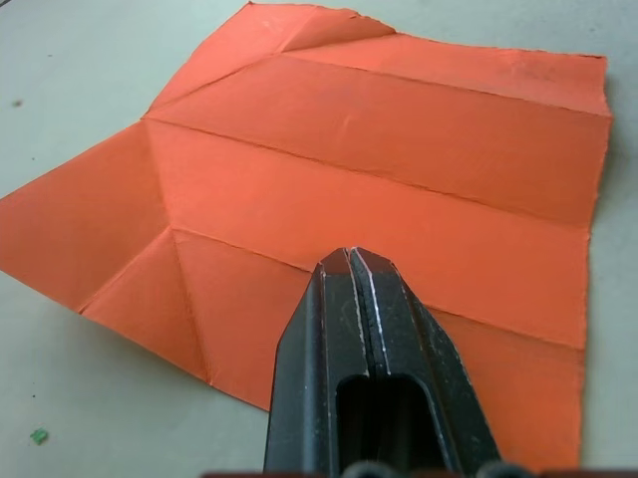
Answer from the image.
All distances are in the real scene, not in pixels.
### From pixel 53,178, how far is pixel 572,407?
Just about 0.146 m.

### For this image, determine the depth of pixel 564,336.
I'd estimate 0.089 m.

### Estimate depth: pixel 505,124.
It's about 0.122 m away.

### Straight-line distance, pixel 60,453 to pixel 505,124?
Somewhere around 0.148 m.

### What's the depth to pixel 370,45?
Pixel 370,45 sits about 0.152 m away.

